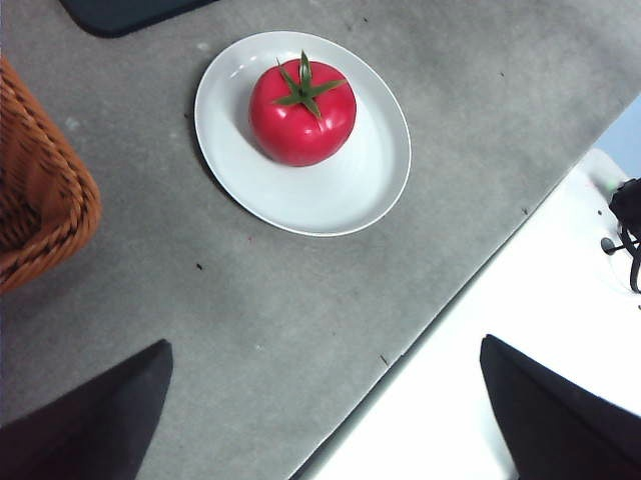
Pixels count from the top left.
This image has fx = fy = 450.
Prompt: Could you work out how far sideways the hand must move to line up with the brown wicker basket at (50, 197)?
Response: Left: 6.5in

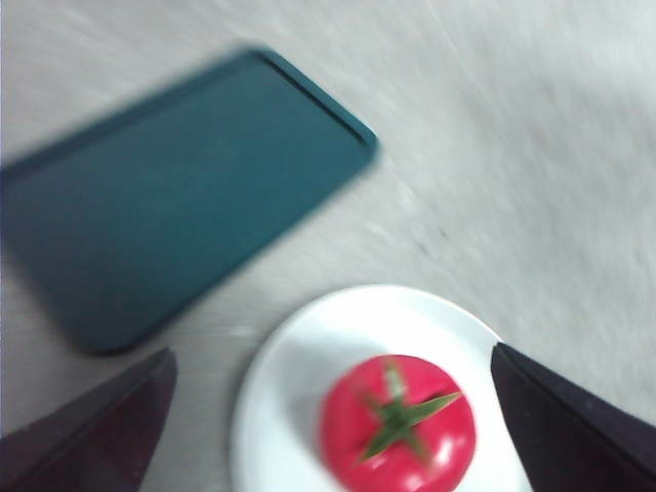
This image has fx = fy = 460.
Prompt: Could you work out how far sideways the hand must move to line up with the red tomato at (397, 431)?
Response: Right: 1.1in

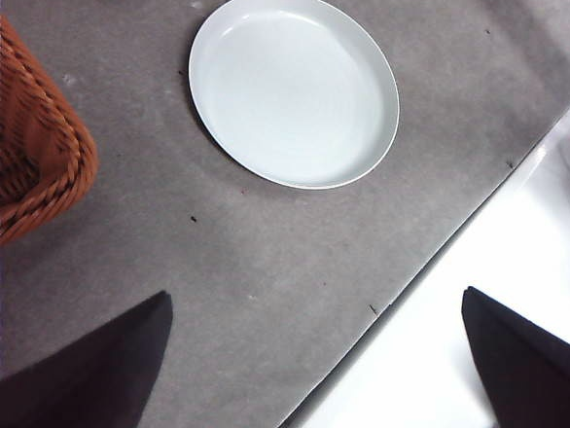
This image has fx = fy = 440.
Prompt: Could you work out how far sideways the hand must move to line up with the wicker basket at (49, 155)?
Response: Left: 6.5in

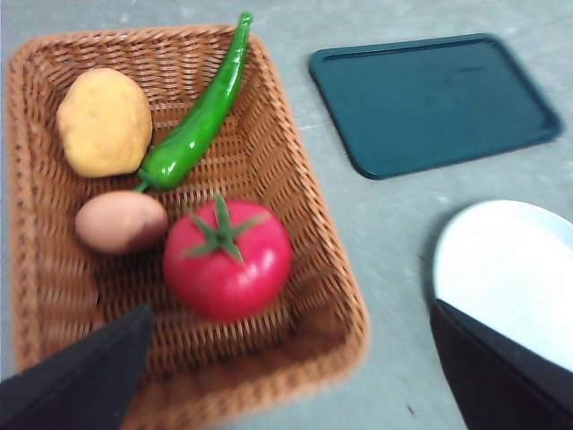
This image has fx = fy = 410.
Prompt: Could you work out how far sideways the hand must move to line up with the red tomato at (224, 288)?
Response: Left: 1.6in

